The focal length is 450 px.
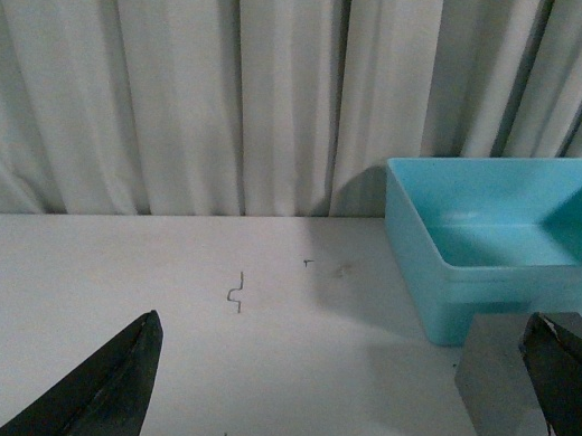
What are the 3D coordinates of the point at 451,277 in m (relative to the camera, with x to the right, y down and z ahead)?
(0.137, 0.051, 0.380)

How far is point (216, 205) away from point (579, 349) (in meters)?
0.573

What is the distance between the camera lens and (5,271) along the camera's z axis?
0.529 meters

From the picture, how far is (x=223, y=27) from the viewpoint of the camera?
49.8 cm

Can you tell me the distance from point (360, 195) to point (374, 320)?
208 millimetres

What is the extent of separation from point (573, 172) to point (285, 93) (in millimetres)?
399

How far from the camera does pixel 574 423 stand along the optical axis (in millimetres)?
84

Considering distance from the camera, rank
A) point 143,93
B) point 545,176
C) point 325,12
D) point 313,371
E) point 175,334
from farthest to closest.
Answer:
1. point 545,176
2. point 143,93
3. point 325,12
4. point 175,334
5. point 313,371

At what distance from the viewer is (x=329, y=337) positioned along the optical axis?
0.445 metres

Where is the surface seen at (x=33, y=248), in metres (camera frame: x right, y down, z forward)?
(-0.330, 0.039, 0.568)

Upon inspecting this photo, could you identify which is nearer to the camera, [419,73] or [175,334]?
[175,334]

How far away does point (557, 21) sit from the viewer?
49.7 centimetres

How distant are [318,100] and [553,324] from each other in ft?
1.567

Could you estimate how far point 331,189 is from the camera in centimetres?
61.6

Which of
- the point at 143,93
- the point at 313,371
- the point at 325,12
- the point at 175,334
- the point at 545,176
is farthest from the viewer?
the point at 545,176

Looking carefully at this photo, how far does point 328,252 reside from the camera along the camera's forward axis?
56.8cm

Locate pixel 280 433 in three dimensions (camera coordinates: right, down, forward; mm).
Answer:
(-8, 173, 356)

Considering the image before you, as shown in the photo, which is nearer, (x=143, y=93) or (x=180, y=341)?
(x=180, y=341)

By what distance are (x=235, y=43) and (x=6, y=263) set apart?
383 mm

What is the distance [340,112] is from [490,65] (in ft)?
0.600

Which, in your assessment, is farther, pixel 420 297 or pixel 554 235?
pixel 554 235

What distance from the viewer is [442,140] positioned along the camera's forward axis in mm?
589

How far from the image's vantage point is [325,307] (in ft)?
1.581
